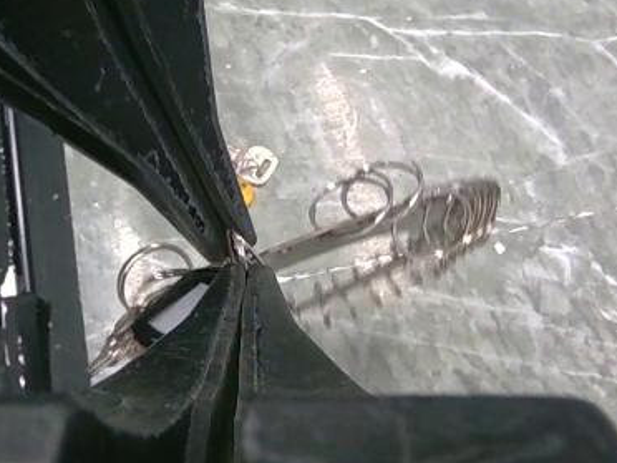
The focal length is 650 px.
As far as I can tell, pixel [78, 304] is 395mm from the camera.
Pixel [48, 24] has a depth from the camera of 102mm.
Pixel [390, 125] lies at a distance from pixel [120, 269] of about 193mm.
Pixel [120, 269] is at a depth of 398mm.
